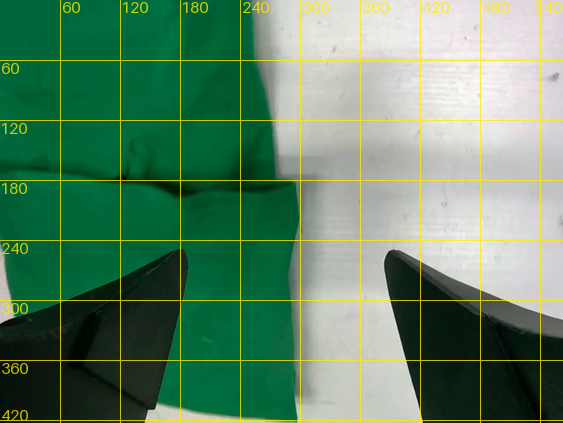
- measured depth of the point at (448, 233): 21.2 cm.
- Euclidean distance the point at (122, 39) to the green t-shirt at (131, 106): 3.9 cm.
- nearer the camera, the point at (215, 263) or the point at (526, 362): The point at (526, 362).
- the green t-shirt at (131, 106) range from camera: 21.9 cm.
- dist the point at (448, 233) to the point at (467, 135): 5.9 cm.
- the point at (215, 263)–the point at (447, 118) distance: 17.4 cm.
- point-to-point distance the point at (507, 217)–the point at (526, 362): 16.6 cm.
